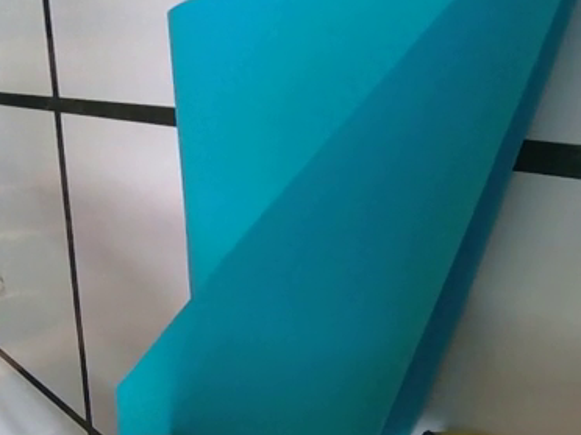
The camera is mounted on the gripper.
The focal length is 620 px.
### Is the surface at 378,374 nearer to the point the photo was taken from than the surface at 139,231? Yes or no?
yes

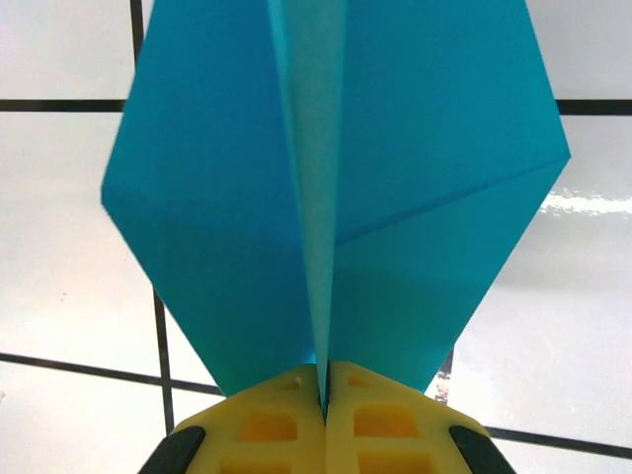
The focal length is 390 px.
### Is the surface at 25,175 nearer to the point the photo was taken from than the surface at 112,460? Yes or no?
yes

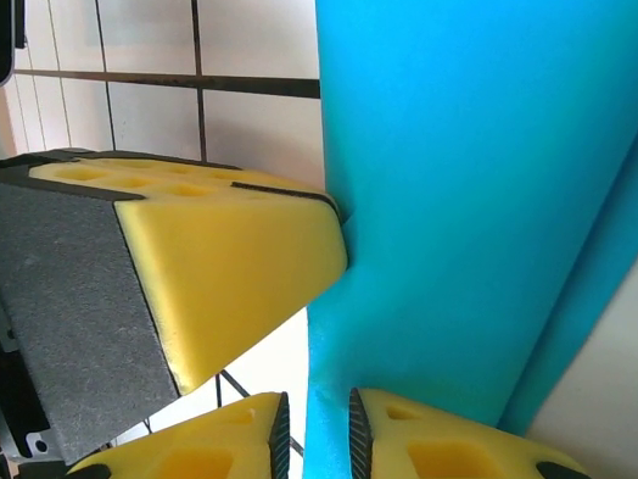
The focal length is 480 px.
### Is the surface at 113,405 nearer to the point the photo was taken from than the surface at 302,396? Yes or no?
yes

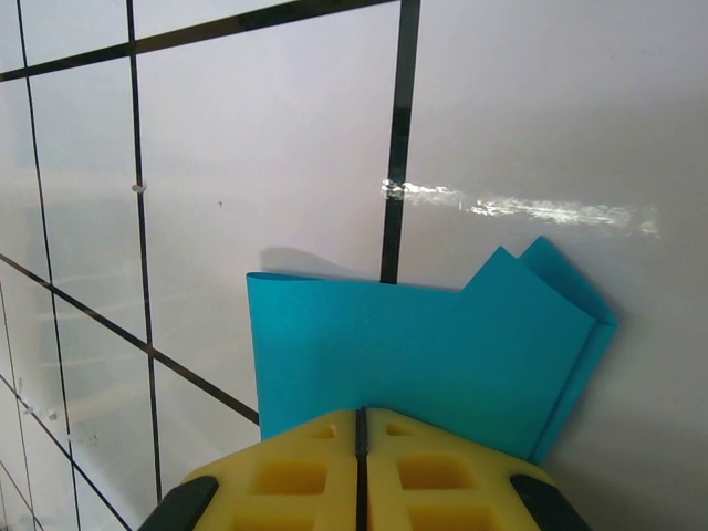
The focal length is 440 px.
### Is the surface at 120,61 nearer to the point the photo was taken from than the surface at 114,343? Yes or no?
yes

